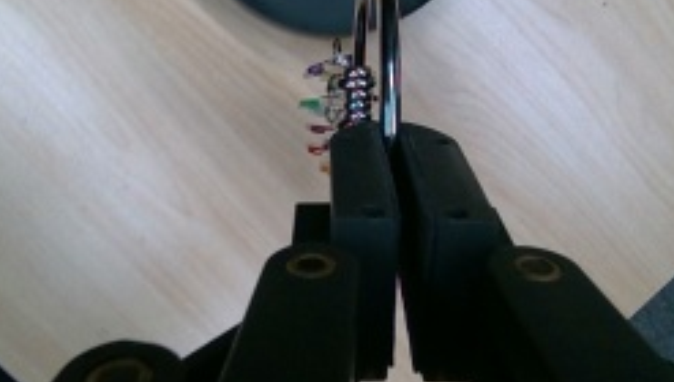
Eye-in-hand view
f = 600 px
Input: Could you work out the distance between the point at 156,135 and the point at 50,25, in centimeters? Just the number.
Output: 7.8
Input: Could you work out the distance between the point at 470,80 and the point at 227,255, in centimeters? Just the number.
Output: 16.8
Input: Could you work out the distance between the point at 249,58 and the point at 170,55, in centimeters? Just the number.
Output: 4.2
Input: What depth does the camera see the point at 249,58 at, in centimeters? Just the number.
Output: 31.7
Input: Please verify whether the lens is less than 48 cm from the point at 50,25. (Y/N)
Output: Y.
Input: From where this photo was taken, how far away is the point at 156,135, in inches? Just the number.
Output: 12.6
